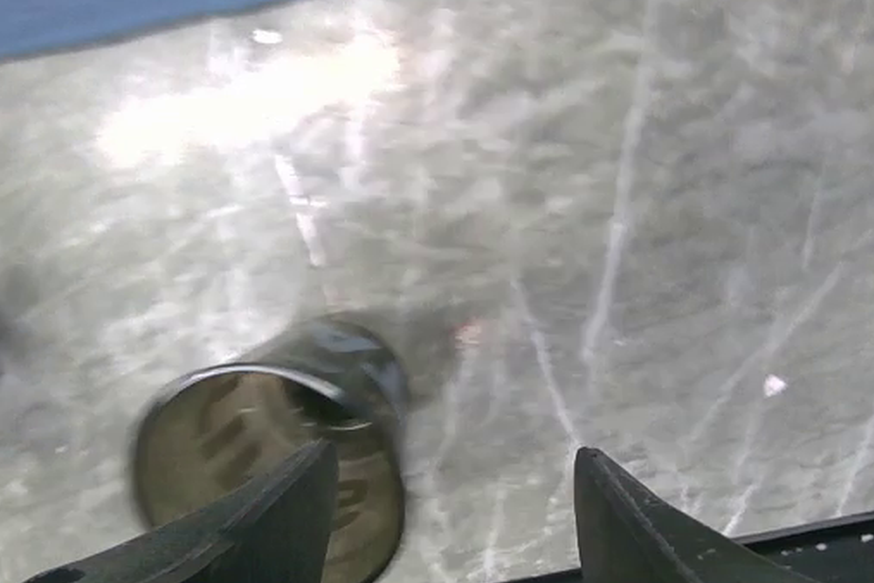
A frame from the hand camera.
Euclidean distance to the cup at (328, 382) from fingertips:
2.6 in
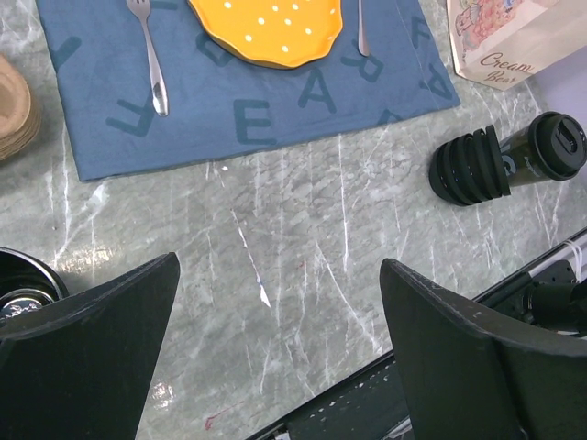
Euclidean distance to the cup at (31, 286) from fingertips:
9.4 in
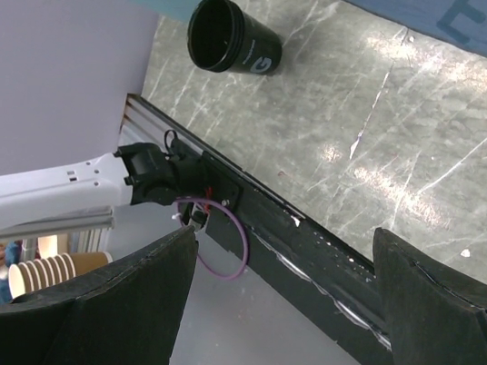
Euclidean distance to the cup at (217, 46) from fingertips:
16.6 in
